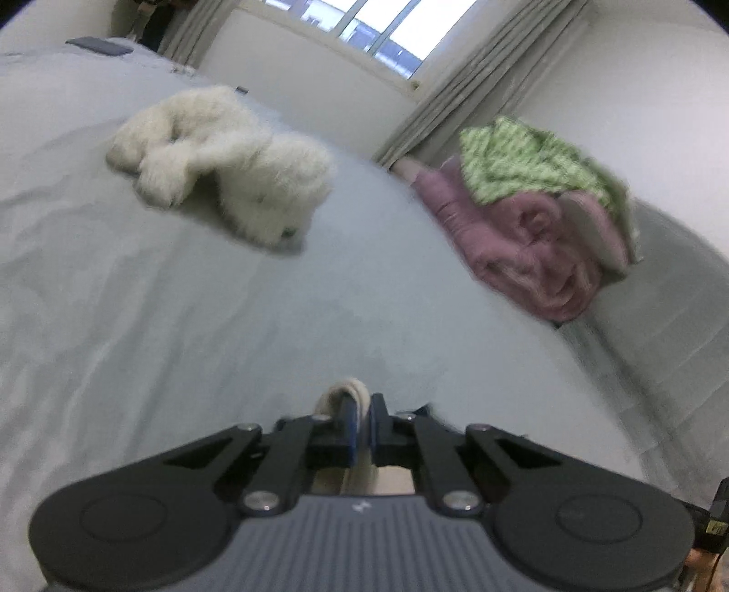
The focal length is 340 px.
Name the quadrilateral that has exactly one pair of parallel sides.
A trapezoid (trapezium)

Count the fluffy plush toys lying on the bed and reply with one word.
One

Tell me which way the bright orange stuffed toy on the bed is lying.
The stuffed toy on the bed is white or cream, not bright orange.

Farther one, the surface at [196, 417] or the grey bedspread at pixel [182, 318]?
The grey bedspread at pixel [182, 318].

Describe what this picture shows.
A black gripper is in front of a bed with a grey cover, on which lie a fluffy plush toy and a bundle of mauve and green fabric, with a window and curtains behind.

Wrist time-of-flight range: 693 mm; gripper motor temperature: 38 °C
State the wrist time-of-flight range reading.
The wrist time-of-flight range reads 693 mm.

